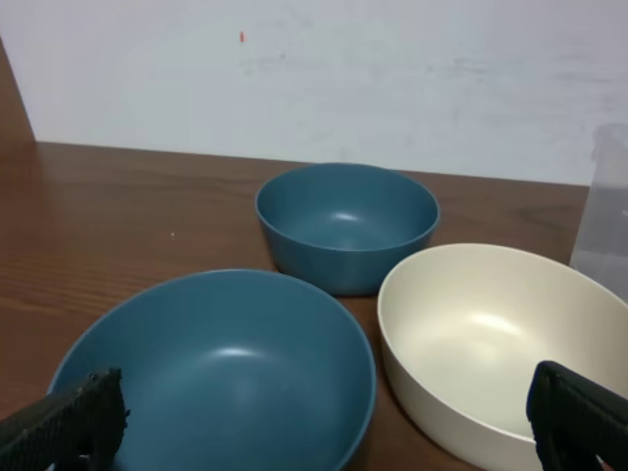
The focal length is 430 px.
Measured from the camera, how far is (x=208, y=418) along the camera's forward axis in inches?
10.53

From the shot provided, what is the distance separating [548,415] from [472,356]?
0.248 meters

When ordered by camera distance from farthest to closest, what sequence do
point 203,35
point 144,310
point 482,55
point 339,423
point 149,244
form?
point 203,35 → point 482,55 → point 149,244 → point 144,310 → point 339,423

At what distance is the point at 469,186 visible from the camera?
1.868 feet

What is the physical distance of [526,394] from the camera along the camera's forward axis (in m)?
0.290

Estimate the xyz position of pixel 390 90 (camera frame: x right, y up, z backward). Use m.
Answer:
(0.099, 0.188, -0.551)

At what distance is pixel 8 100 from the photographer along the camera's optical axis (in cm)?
62.5

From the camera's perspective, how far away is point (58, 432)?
0.073 meters

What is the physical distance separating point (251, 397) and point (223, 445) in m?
0.036

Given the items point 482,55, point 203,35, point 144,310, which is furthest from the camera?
point 203,35

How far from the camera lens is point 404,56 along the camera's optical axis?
526 mm

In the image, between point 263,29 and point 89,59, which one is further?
point 89,59

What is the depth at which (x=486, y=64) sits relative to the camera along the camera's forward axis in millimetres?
513

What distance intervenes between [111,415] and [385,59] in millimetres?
528

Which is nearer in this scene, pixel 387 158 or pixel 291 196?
pixel 291 196

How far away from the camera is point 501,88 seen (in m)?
0.524

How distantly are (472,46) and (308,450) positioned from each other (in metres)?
0.477

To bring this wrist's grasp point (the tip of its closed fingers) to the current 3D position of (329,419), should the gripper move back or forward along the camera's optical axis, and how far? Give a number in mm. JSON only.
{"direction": "forward", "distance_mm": 165}

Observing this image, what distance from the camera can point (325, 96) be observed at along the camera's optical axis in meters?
0.570

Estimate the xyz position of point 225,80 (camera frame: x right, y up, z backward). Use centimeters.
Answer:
(-12.1, 21.2, -58.1)

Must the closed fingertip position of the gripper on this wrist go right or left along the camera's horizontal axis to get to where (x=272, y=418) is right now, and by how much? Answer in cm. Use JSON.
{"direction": "left", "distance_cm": 2.6}

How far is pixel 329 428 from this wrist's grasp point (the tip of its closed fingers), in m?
0.180

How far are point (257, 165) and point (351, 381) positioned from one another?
1.382 feet

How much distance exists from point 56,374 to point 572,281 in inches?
13.11

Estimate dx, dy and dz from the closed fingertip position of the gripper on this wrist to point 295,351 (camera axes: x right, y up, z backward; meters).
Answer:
(-0.013, -0.047, -0.200)

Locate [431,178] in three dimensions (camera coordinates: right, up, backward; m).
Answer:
(0.162, 0.079, -0.588)

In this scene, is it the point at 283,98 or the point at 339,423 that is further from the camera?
the point at 283,98
